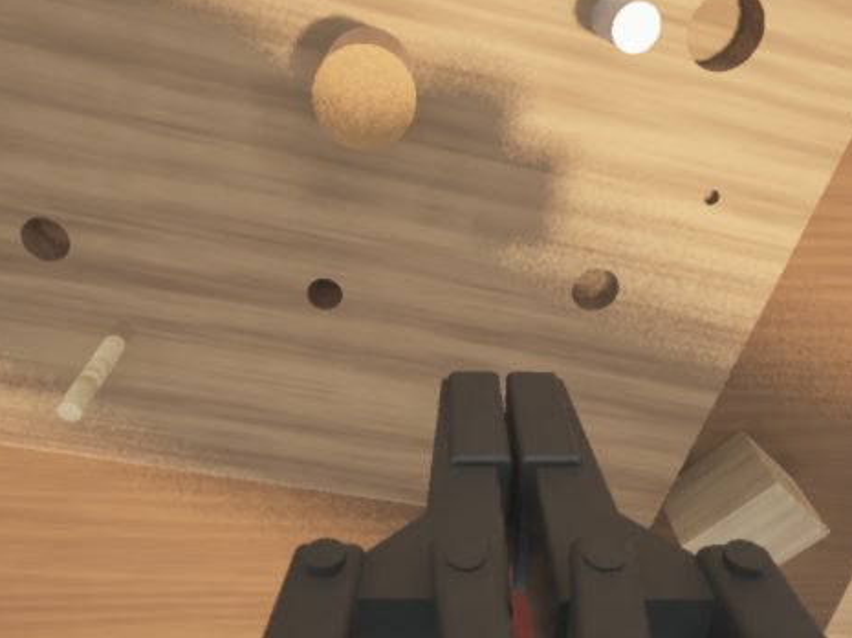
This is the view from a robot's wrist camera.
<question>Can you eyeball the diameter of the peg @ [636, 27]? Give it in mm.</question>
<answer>About 10 mm</answer>
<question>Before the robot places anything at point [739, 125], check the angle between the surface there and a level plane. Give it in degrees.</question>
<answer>About 0 deg</answer>
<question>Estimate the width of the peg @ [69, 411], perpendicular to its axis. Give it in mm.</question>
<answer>About 6 mm</answer>
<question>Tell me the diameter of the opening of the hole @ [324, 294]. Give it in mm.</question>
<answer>About 10 mm</answer>
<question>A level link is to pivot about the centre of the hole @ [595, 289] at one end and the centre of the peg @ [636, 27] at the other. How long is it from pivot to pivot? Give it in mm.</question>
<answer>About 69 mm</answer>
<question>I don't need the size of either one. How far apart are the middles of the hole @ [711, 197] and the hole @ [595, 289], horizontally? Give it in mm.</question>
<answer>About 38 mm</answer>
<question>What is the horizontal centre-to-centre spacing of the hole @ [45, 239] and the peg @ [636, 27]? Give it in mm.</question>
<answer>About 149 mm</answer>
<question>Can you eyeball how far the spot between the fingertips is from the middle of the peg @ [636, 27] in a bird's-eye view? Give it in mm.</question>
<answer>About 65 mm</answer>
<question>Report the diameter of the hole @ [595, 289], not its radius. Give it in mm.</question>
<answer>About 13 mm</answer>
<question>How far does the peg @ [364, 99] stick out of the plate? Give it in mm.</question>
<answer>About 26 mm</answer>
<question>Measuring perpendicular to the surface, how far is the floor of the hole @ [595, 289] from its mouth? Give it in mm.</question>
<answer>About 7 mm</answer>
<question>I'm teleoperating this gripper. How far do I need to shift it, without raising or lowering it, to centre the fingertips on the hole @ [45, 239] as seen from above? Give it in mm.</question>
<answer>About 107 mm</answer>
